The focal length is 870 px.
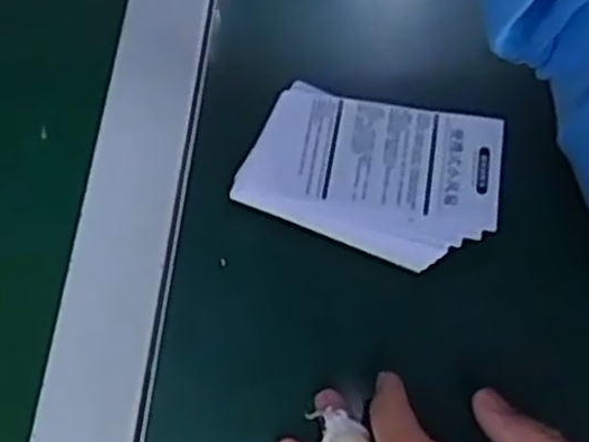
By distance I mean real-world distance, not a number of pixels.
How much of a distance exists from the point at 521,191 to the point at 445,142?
0.04 m

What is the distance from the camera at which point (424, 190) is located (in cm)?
35.9

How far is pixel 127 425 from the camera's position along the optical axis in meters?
0.33

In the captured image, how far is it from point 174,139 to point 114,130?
0.03 meters

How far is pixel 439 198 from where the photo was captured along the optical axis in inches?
14.04

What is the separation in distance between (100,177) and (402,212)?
131mm

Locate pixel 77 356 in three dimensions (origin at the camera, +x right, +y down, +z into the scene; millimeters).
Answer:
(-87, 54, 339)

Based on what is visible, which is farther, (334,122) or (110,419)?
(334,122)

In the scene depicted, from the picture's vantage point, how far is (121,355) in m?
0.34

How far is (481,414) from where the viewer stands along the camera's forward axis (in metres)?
0.31

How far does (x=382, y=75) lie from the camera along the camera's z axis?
416 millimetres

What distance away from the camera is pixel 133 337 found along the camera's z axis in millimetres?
345

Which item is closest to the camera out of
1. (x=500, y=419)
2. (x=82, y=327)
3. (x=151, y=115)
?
(x=500, y=419)

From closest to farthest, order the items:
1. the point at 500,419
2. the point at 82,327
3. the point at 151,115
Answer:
the point at 500,419 < the point at 82,327 < the point at 151,115

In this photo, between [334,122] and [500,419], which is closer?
[500,419]

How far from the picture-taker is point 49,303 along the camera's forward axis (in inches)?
15.87

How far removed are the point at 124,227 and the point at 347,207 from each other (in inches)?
3.68

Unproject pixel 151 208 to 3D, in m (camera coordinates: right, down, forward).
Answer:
(-0.061, -0.005, 0.368)

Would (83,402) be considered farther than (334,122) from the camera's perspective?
No

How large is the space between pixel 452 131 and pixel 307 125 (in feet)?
0.20

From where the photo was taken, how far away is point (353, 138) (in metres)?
0.37

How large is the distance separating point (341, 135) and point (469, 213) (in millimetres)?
62

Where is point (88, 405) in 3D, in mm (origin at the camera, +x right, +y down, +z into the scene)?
(-81, 73, 332)
